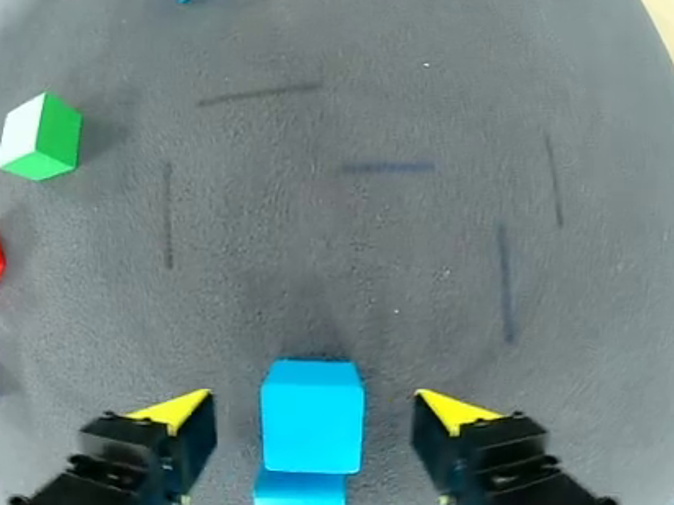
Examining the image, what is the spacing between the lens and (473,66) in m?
0.129

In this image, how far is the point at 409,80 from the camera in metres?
0.128

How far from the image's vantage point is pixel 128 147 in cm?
12.5

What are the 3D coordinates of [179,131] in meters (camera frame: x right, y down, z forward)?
(-0.064, -0.051, 0.125)

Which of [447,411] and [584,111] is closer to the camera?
[447,411]

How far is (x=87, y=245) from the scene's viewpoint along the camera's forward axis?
12.2 centimetres

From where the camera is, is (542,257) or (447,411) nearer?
(447,411)

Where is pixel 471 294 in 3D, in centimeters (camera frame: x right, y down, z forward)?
(5.1, 1.5, 12.3)

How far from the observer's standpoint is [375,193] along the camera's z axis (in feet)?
0.409

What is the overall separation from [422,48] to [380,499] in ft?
0.635

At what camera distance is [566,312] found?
0.123 metres

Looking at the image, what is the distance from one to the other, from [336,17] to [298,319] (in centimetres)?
13.1

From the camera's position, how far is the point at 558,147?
127 mm

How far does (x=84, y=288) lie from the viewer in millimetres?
120

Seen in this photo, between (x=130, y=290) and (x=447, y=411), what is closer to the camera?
(x=447, y=411)

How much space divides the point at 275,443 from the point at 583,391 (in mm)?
136

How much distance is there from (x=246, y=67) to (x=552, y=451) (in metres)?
0.220

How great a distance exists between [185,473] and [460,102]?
160mm

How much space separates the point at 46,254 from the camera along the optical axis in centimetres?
12.1

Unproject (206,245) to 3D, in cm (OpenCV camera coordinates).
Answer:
(-4.8, -0.3, 12.2)
